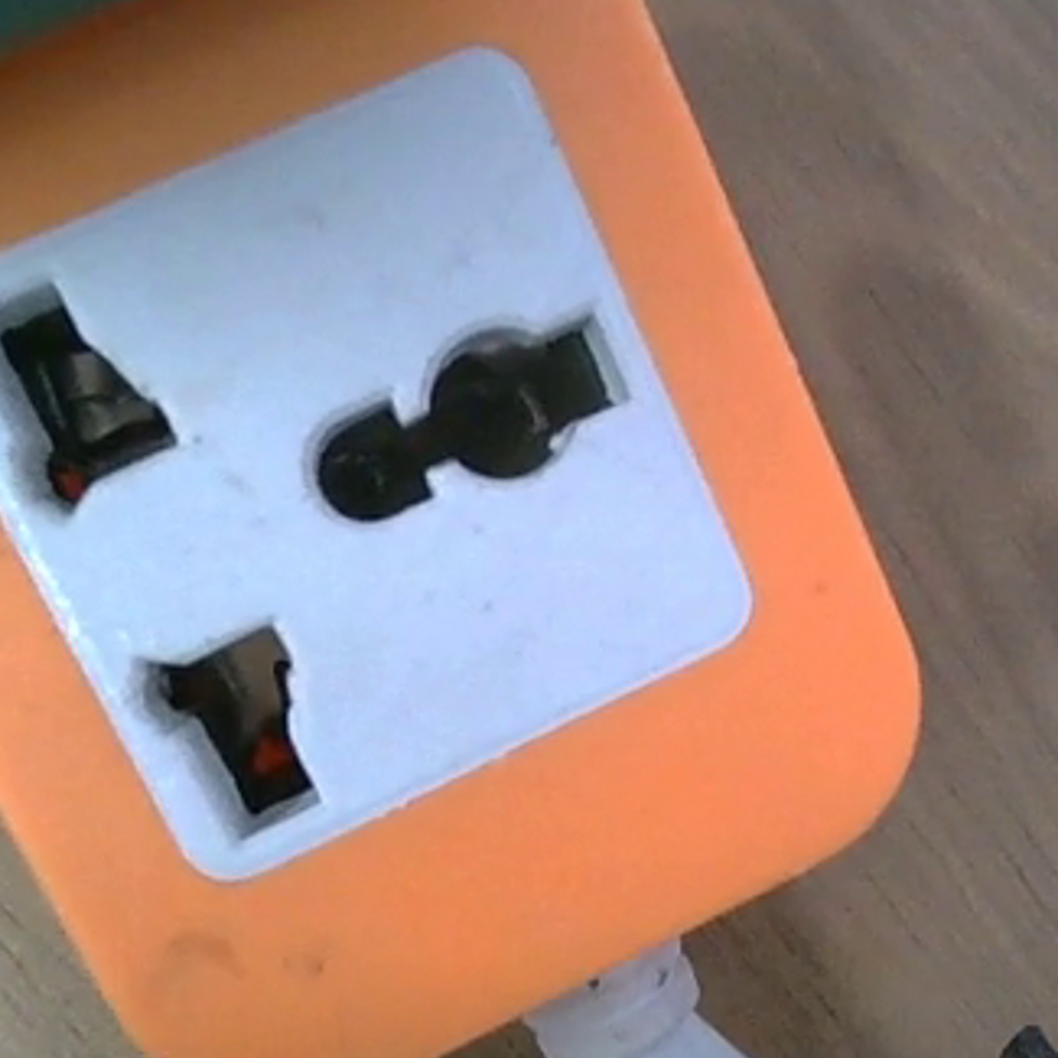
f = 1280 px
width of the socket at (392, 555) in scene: 33 mm.
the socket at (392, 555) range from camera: 65 mm.
